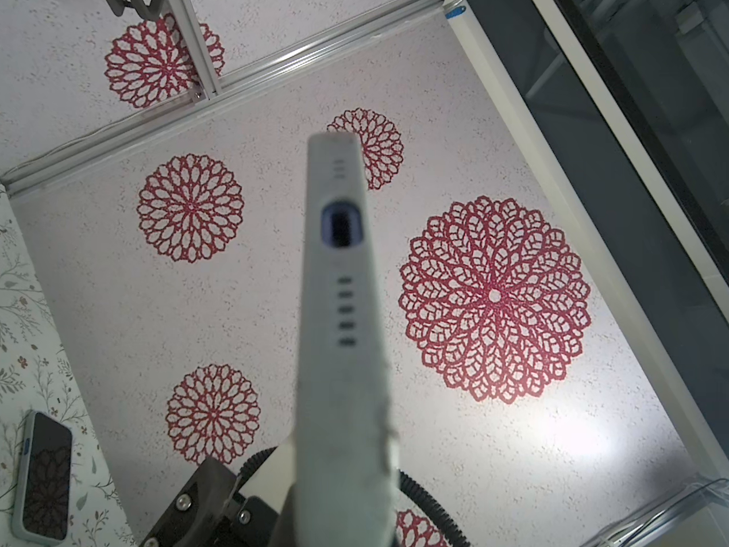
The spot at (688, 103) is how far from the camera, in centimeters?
185.5 centimeters

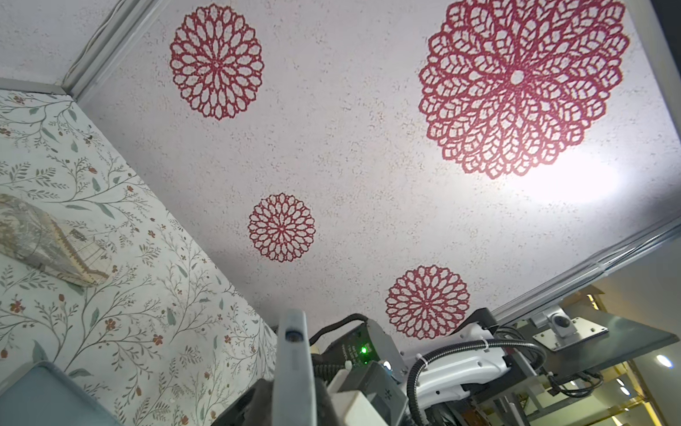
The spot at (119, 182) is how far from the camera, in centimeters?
51.2 centimeters

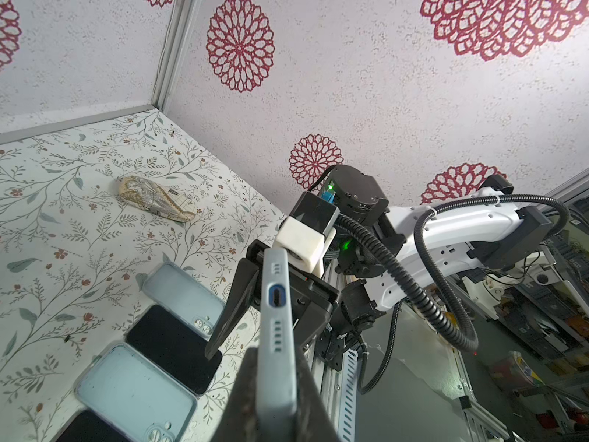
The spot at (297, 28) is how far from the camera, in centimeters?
62.0 centimeters

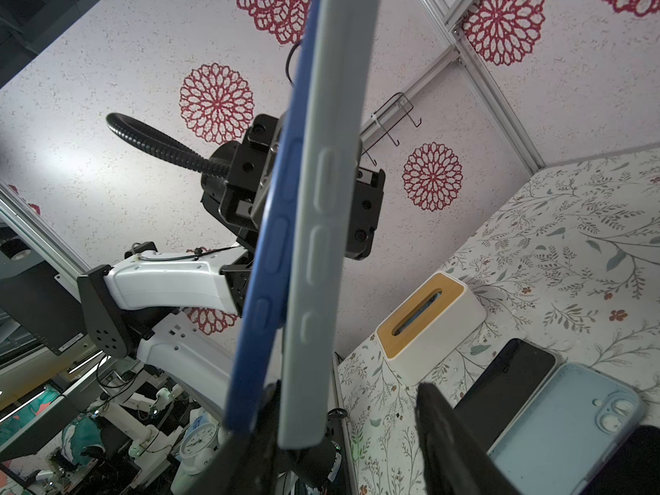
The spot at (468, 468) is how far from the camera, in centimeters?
5.9 centimeters

